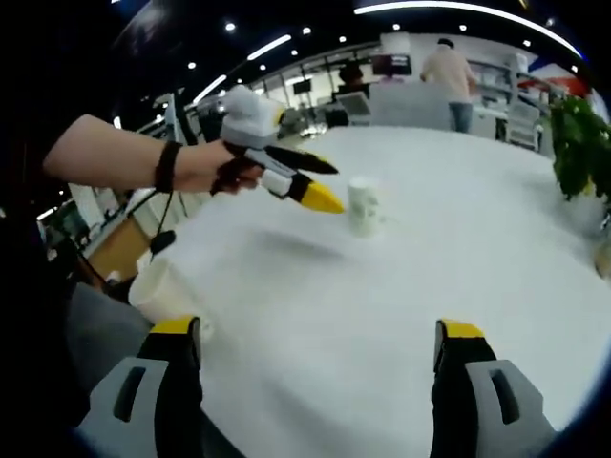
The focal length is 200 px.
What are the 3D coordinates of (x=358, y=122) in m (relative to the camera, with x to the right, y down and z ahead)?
(0.475, -1.230, 1.997)

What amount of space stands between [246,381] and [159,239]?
1.563 feet

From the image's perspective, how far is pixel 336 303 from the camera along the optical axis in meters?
0.23

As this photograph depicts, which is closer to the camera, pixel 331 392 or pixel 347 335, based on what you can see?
pixel 331 392

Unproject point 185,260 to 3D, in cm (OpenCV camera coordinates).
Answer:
(-28.7, 6.1, 37.7)

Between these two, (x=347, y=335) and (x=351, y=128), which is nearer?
(x=347, y=335)

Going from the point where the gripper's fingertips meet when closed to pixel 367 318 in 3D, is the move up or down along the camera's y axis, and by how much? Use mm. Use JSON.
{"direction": "down", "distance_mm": 41}

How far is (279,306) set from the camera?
0.804 feet

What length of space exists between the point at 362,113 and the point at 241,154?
82.79 inches

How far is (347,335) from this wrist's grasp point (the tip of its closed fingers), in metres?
0.09

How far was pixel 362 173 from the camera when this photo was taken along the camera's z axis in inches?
19.77

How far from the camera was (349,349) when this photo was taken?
0.18 m

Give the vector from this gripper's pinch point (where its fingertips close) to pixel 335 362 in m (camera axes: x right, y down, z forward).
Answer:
(0.008, 0.076, 0.047)

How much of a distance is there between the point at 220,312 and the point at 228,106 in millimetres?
271

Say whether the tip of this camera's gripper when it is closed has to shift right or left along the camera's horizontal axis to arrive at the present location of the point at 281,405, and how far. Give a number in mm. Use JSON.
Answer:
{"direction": "left", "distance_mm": 46}

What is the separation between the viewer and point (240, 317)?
24.2cm

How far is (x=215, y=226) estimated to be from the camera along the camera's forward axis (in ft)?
1.50

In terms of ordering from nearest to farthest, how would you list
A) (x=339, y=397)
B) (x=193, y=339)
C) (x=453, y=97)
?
(x=193, y=339) → (x=339, y=397) → (x=453, y=97)

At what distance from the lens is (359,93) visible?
166.7 centimetres

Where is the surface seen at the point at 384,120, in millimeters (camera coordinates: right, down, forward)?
(377, -618, 953)

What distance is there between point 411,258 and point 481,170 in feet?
1.36

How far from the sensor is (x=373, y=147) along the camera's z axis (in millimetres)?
664

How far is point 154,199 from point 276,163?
176.2 cm

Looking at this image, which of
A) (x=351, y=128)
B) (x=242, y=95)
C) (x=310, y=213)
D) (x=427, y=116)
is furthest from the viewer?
(x=351, y=128)

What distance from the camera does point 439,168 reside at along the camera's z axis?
0.45m

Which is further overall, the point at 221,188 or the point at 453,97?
the point at 453,97

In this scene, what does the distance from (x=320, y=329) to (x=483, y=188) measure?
1.490ft
